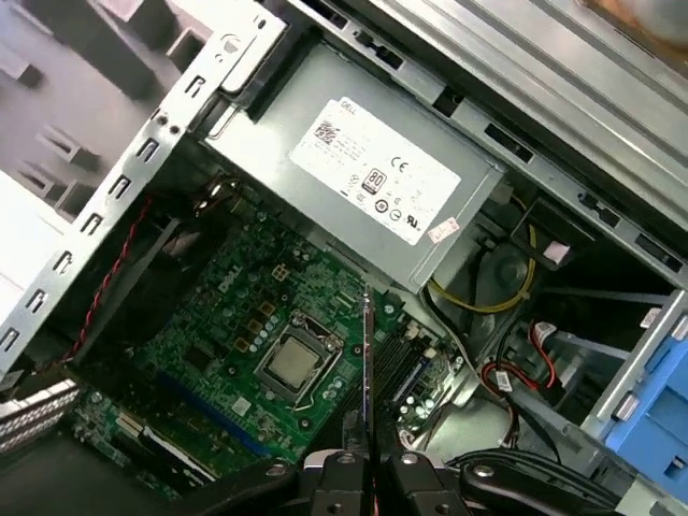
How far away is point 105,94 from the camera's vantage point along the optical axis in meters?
0.364

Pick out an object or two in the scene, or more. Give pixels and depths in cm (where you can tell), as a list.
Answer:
- ram [368, 356]
- motherboard [216, 324]: 35.5 cm
- processor socket [292, 364]: 34.9 cm

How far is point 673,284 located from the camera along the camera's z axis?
0.687ft

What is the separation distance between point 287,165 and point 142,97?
22.8cm

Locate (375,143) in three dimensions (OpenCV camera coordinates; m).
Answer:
(0.017, -0.061, 0.216)

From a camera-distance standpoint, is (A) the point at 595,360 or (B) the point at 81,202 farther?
(B) the point at 81,202

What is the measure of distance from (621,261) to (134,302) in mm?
269

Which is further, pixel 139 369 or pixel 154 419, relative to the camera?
pixel 139 369

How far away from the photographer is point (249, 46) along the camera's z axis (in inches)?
8.03

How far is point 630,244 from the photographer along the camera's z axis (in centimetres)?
20.7

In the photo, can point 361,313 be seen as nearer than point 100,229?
No

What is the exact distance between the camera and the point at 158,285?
0.836 ft

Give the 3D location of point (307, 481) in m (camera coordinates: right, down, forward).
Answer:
(-0.009, 0.055, 0.107)

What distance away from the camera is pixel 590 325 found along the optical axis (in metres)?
0.272

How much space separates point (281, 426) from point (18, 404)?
0.598 feet

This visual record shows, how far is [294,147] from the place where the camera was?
216 mm

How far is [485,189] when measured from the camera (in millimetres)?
216

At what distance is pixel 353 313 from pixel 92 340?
0.646ft
